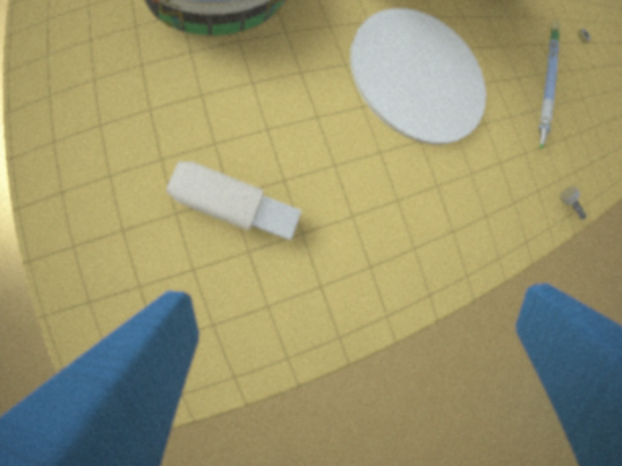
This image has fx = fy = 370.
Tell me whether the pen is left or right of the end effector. Right
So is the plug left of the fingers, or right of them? Left
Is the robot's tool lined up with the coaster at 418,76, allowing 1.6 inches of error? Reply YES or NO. NO
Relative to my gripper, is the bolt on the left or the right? Right
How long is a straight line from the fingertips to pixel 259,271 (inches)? Around 3.5 inches
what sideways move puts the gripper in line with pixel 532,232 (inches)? Right 4.8 inches
